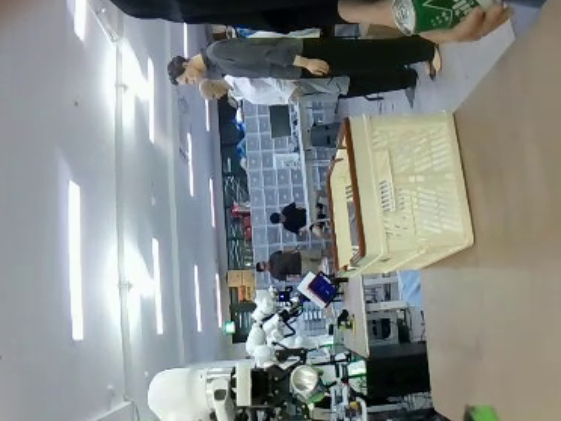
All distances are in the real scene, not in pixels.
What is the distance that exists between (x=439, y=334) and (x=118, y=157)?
360.3cm

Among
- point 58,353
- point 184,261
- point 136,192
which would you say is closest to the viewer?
point 58,353

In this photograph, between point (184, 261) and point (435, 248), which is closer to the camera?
point (435, 248)

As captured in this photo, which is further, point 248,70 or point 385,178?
point 248,70

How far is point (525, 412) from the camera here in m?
0.692

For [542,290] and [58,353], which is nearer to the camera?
[542,290]

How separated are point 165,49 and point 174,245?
7.103 ft

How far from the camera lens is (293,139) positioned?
6353mm

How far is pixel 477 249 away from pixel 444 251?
75 millimetres

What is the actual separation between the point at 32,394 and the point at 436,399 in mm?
2164

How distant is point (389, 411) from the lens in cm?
347.5

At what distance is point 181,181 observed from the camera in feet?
18.988

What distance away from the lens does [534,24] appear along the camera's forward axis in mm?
590

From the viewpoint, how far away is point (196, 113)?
6.307m

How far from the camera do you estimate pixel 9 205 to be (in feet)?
8.338

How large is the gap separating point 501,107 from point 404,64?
2583mm

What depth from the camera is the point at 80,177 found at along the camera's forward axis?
348.9 centimetres

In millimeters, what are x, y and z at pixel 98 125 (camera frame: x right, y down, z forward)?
(-1353, -646, 3907)

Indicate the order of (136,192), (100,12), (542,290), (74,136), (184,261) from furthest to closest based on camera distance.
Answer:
(184,261) > (136,192) > (100,12) > (74,136) > (542,290)

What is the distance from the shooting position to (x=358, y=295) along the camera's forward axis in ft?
10.549

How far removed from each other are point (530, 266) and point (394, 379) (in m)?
2.614

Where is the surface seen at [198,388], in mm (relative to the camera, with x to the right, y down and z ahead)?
(-154, 330, 973)

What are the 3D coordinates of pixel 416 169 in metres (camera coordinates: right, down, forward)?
(0.231, -0.071, 0.908)
